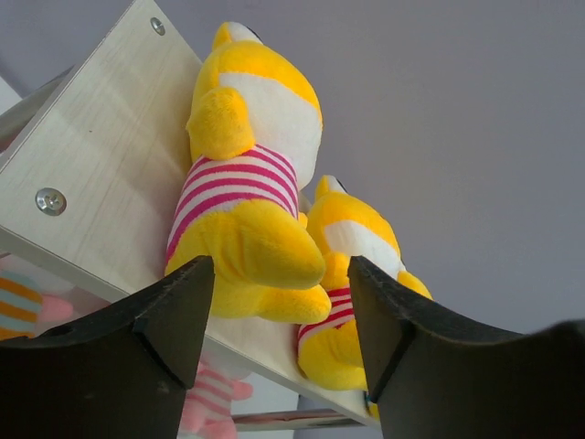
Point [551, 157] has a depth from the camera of 45.1 centimetres.
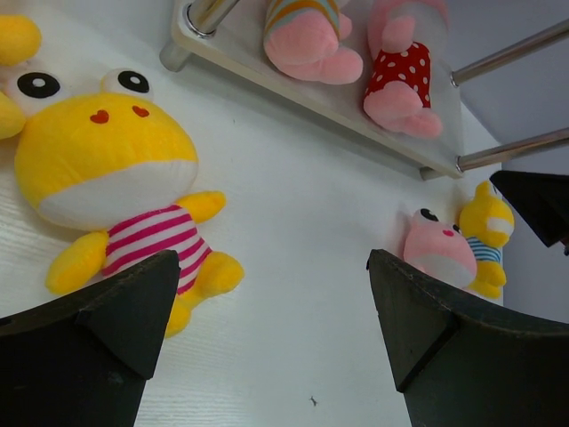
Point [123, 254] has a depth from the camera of 23.0 centimetres.
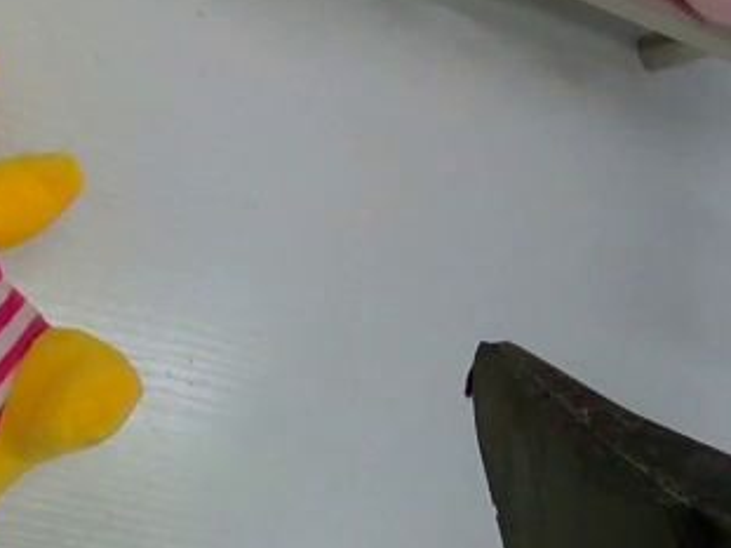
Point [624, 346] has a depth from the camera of 54.7 centimetres.
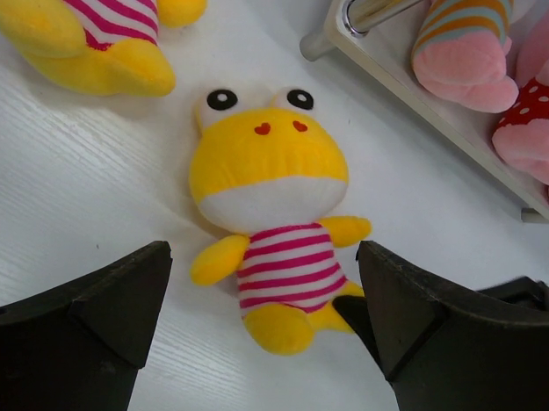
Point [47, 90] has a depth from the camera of 23.0 centimetres.
